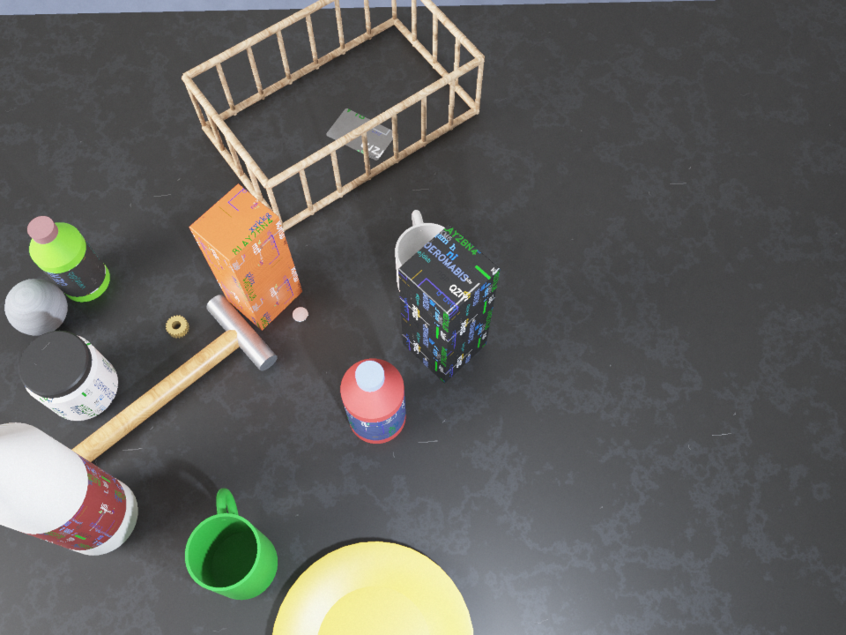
Input: Let me know the depth of the surface at (368, 600). (in m) A rough figure will do.
Output: 0.91
Input: Let me know the depth of the surface at (337, 172). (in m) A rough figure will do.
Output: 1.07
Input: Let me know the depth of the mug located at (230, 553). (in m) A rough figure will do.
Output: 0.93
Input: Let me know the depth of the hammer located at (183, 377). (in m) A rough figure will do.
Output: 0.99
Input: Let me know the depth of the box located at (447, 302). (in m) A rough figure will do.
Output: 0.83
Input: Let me know the depth of the surface at (782, 631). (in m) A rough figure will do.
Output: 0.90
Input: Is the surface at (183, 552) in front of the surface at (423, 165), as seen from the camera?
Output: yep
